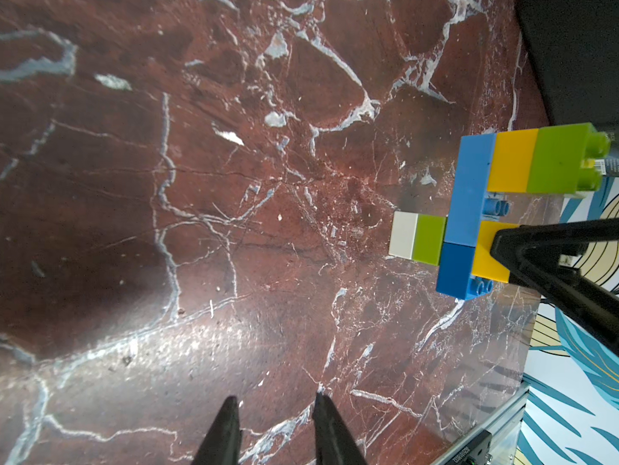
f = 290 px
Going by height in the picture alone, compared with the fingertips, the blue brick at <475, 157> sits higher.
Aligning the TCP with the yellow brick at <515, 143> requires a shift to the right.
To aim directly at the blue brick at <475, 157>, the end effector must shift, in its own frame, up.
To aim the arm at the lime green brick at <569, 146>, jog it 15.9 cm right and 6.2 cm up.
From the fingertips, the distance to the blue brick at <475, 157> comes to 18.3 cm.
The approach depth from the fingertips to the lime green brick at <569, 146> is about 9.9 cm.
